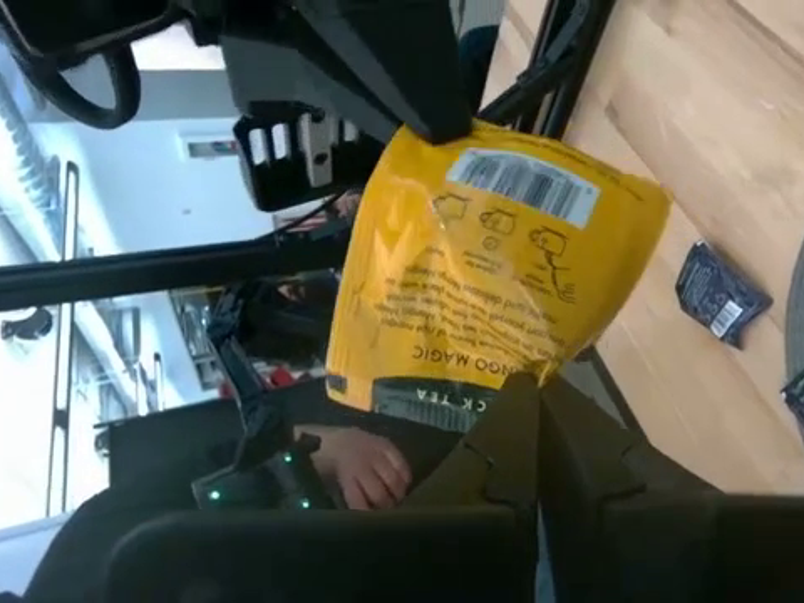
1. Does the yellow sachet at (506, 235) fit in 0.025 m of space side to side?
No.
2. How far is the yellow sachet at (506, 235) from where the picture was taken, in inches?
4.3
